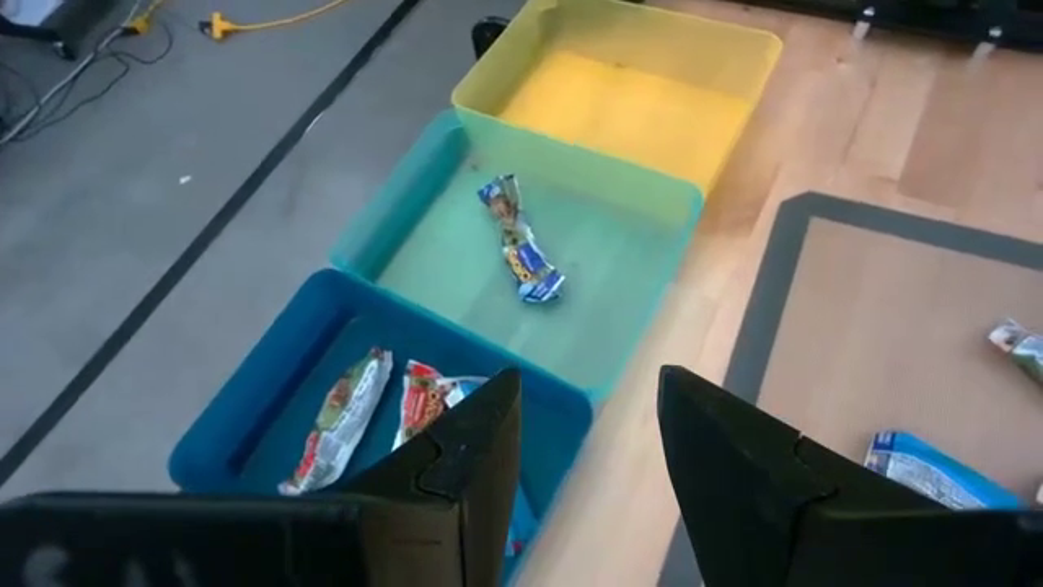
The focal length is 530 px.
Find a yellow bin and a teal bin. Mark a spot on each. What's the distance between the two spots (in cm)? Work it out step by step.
Yellow bin: pixel (628, 79), depth ≈ 55.9 cm
Teal bin: pixel (610, 211), depth ≈ 47.9 cm
Difference across the image ≈ 15.7 cm
Depth difference = 55.9 − 47.9 = 8.0 cm
Straight-line distance = √(difference across the image² + depth difference²) = √(15.7² + 8.0²) = 17.6 cm
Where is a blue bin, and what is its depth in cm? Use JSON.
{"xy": [237, 450], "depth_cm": 41.6}
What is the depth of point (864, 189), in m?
0.456
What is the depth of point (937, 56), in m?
0.512
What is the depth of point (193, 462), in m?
0.379
